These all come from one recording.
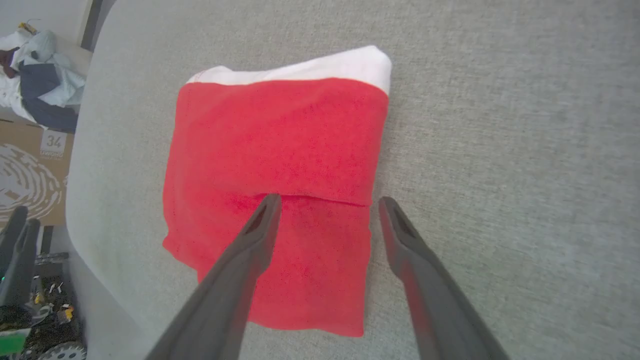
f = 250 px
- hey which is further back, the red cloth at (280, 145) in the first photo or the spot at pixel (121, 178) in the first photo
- the spot at pixel (121, 178) in the first photo
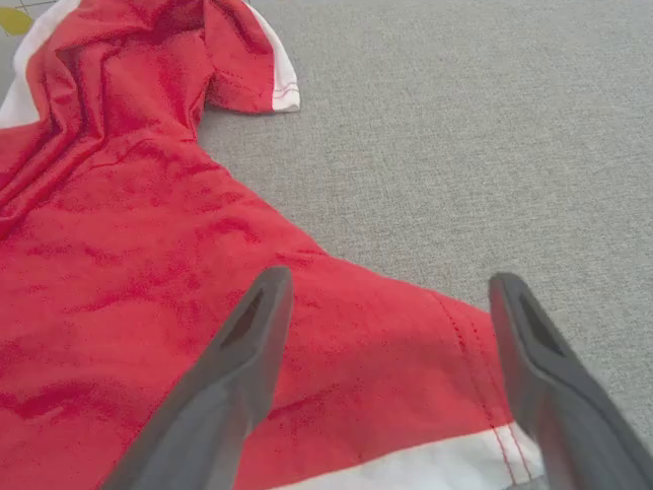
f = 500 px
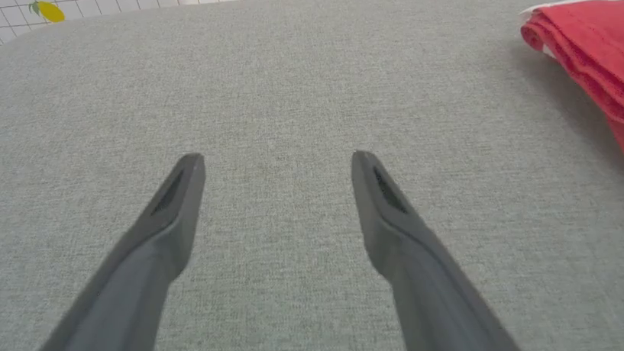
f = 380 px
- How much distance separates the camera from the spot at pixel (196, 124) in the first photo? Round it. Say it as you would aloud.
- sixteen centimetres
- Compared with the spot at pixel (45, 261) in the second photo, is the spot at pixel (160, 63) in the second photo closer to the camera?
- nope
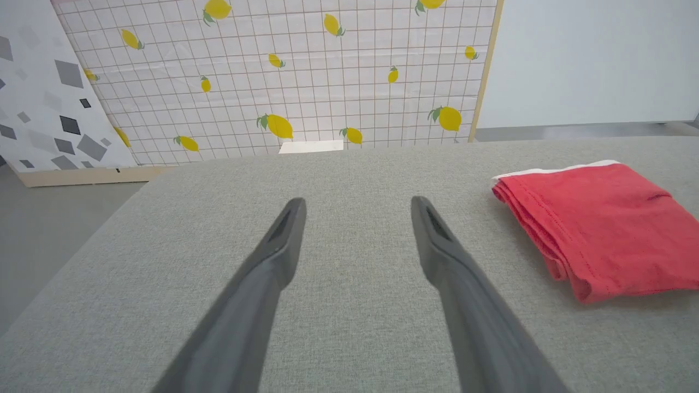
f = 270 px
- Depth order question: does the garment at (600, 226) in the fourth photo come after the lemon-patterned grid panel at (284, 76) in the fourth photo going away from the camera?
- nope
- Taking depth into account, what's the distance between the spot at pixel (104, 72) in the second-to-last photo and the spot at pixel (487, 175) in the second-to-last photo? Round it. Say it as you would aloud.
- twenty-eight centimetres
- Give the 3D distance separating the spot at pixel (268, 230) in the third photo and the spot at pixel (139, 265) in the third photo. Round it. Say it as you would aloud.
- eleven centimetres
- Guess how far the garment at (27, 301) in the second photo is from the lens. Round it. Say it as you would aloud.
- twenty centimetres
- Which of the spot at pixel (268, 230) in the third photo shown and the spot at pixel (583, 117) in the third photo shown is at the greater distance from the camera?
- the spot at pixel (583, 117) in the third photo shown
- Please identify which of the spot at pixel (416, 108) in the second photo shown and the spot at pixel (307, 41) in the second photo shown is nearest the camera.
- the spot at pixel (416, 108) in the second photo shown
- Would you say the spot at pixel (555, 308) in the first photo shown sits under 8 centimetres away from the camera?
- nope
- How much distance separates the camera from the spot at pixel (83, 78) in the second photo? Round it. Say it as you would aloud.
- twenty-five centimetres
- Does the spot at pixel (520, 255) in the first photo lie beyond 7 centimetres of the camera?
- yep
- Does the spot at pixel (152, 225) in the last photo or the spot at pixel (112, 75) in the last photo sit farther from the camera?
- the spot at pixel (112, 75) in the last photo
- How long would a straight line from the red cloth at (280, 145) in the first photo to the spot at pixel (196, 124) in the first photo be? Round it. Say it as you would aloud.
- seven centimetres
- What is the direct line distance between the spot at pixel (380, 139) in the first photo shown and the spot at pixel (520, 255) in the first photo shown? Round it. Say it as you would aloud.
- eight centimetres
